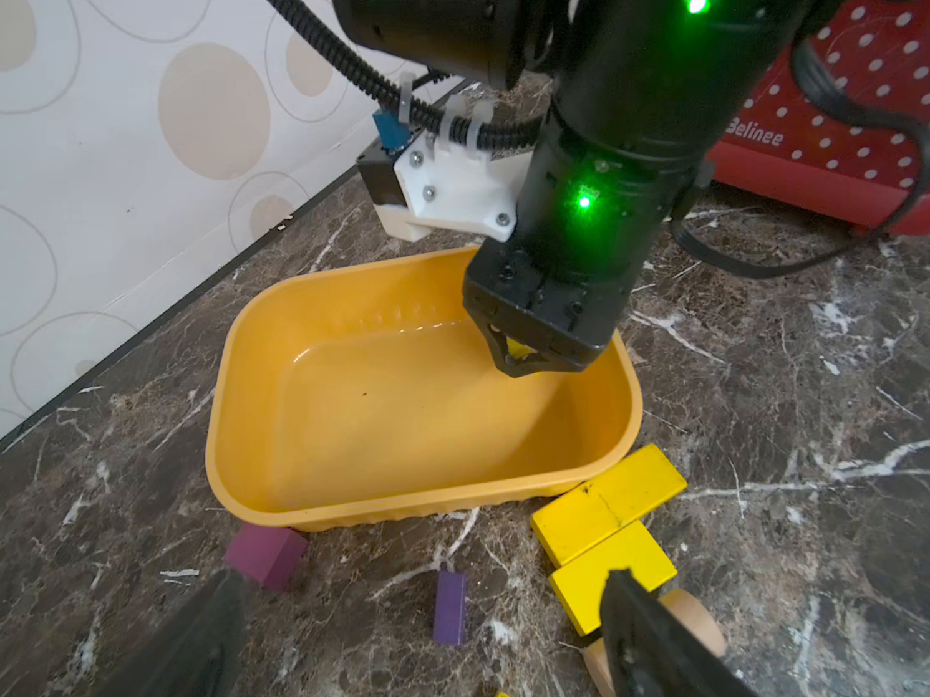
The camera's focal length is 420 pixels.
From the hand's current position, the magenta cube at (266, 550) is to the left.
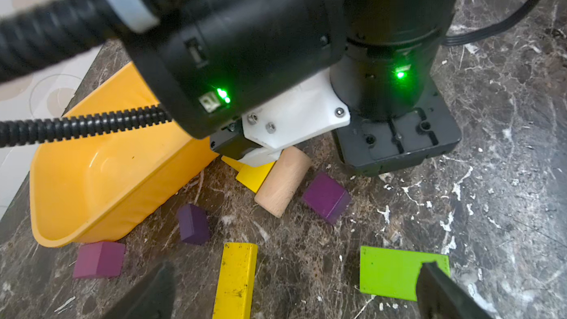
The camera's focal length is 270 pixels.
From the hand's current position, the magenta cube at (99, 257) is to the left.
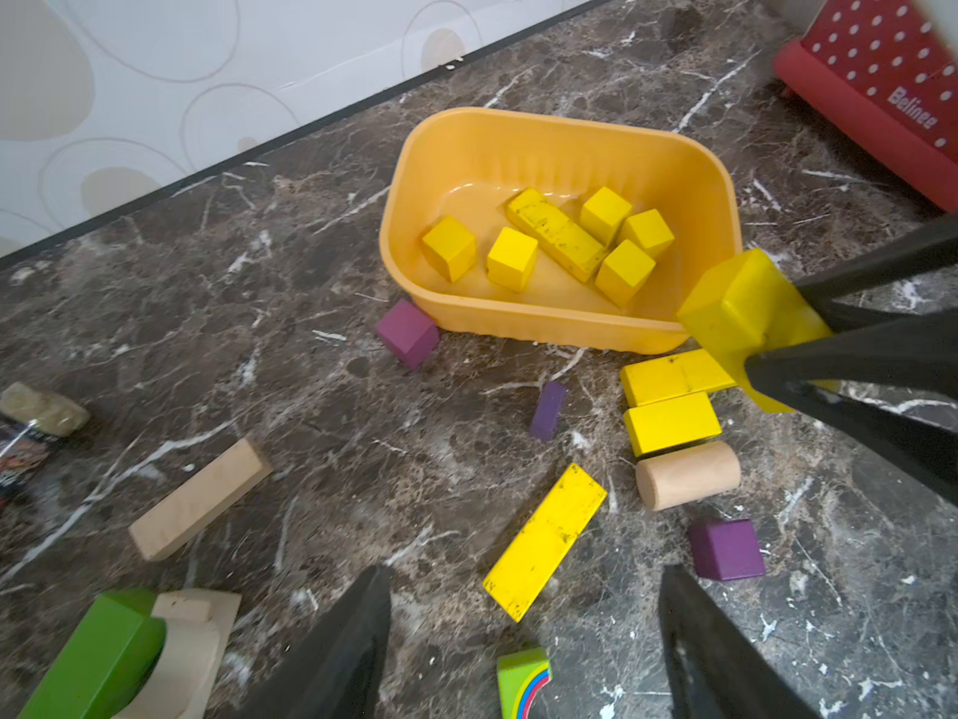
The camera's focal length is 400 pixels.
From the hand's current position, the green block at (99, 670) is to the left.
